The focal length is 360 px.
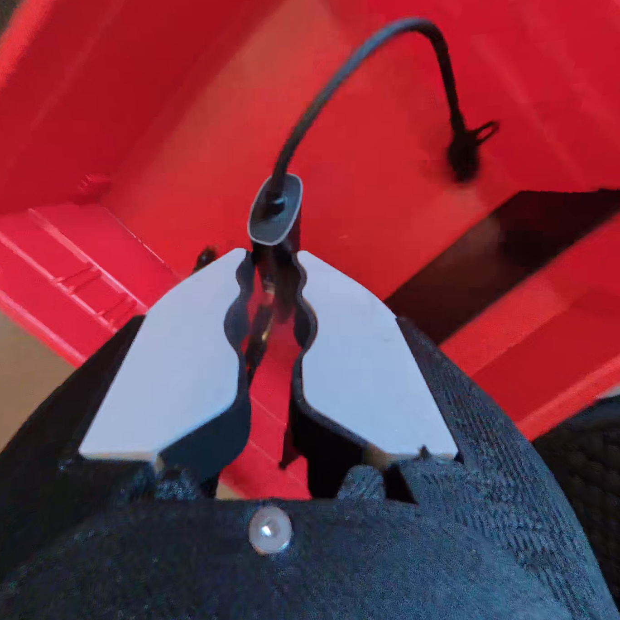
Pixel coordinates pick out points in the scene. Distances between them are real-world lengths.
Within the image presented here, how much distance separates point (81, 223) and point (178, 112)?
3.26 inches

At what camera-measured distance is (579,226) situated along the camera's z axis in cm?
15.7

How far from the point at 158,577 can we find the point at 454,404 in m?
0.058

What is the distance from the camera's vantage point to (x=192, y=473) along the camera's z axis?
7.0cm

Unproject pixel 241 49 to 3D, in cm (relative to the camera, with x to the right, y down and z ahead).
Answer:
(-3.7, -14.1, 18.1)

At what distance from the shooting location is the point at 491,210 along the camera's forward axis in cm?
22.1

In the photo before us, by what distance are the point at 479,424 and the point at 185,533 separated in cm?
5.5

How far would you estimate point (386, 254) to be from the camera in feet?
0.759

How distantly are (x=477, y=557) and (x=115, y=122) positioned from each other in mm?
204

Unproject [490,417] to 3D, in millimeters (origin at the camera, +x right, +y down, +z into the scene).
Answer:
(34, 20, 76)

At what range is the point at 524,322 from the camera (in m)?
0.256

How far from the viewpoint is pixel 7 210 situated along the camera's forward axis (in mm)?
148

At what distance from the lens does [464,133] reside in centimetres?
19.9

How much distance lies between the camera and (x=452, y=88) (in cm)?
17.3

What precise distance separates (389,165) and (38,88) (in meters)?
0.171

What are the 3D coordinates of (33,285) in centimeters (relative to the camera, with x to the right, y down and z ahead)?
(-11.7, -1.1, 14.2)

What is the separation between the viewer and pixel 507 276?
0.168m

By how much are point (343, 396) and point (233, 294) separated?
4.3 cm
